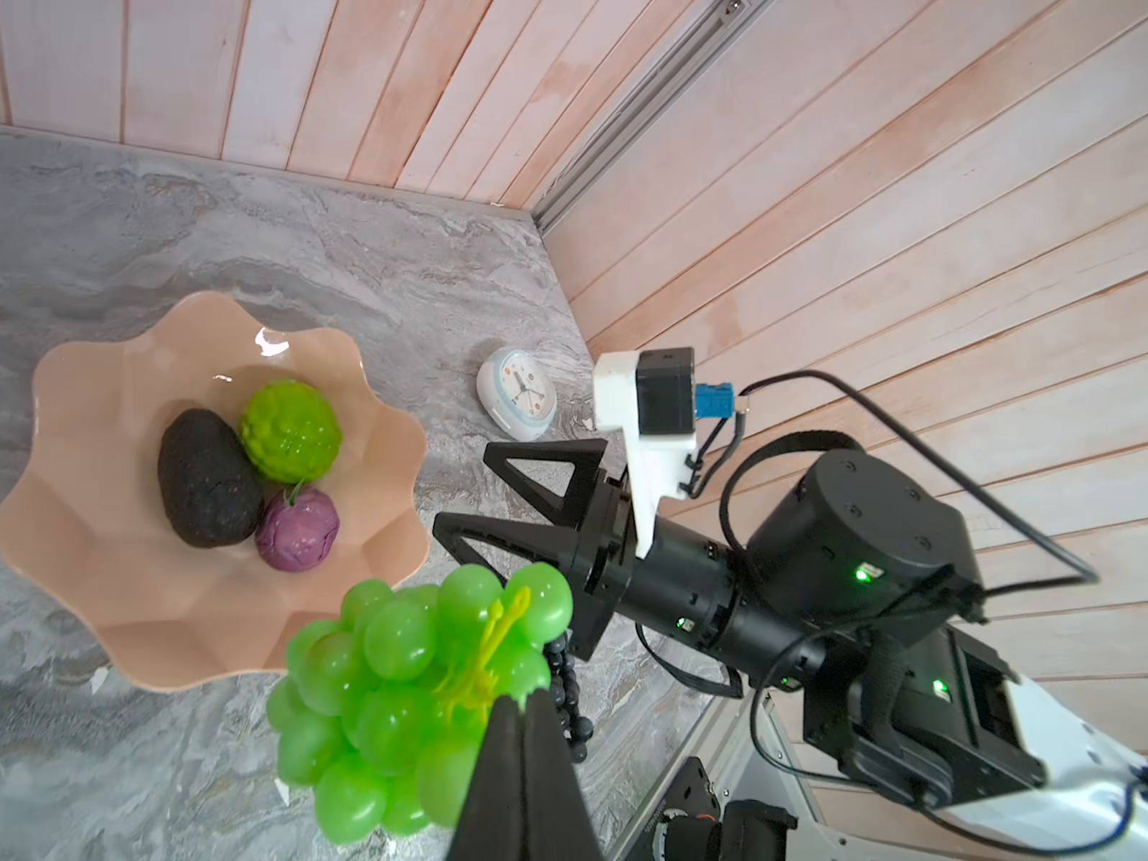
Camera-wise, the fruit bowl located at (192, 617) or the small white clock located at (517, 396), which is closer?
the fruit bowl

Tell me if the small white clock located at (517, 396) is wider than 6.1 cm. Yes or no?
yes

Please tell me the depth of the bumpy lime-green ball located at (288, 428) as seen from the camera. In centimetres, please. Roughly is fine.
approx. 32 cm

